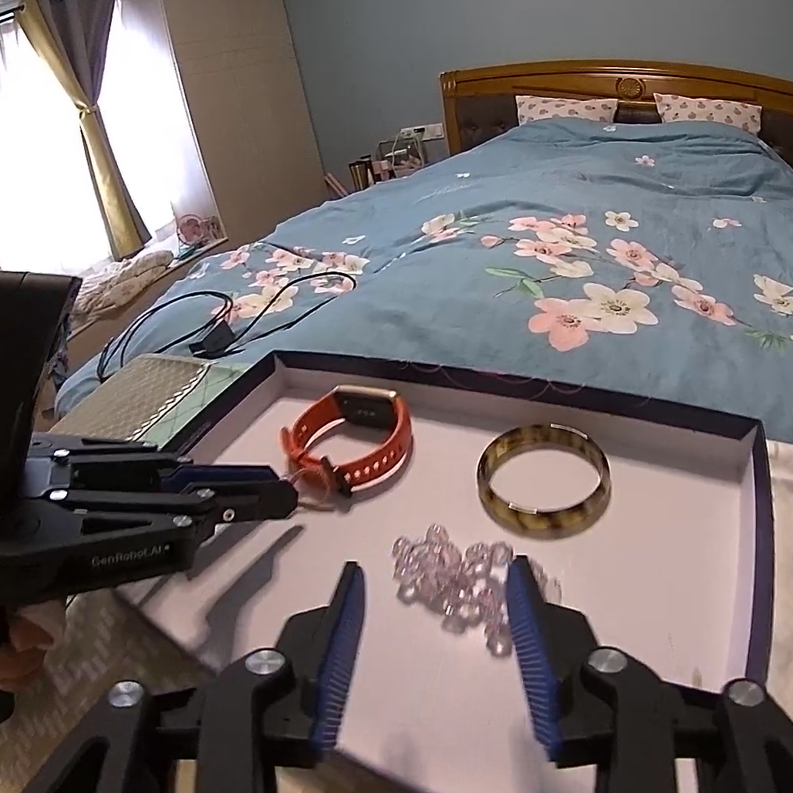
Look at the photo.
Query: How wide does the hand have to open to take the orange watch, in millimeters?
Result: 63 mm
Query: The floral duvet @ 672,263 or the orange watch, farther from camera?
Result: the floral duvet
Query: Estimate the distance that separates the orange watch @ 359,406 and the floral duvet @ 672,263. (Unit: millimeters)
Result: 587 mm
